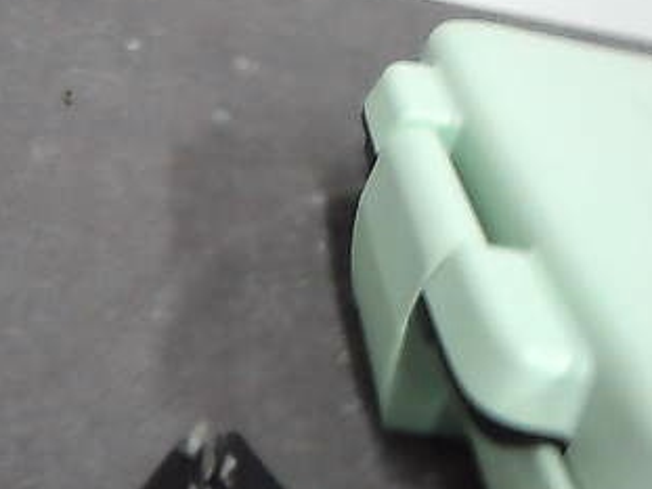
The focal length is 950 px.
Now find how far the spot at [302, 307] is from the spot at [558, 55]. Give it in metres.
approx. 0.147 metres
ok so the spot at [455, 95] and the spot at [500, 397], which one is further away from the camera in this shot
the spot at [455, 95]
The spot at [206, 231] is it farther from camera than the spot at [411, 336]? Yes or no?
yes
What's the distance from my viewpoint to the spot at [302, 307]? Give it in metres.
approx. 0.371 metres
What's the depth to the spot at [558, 55]? Give it in metres.
approx. 0.400 metres
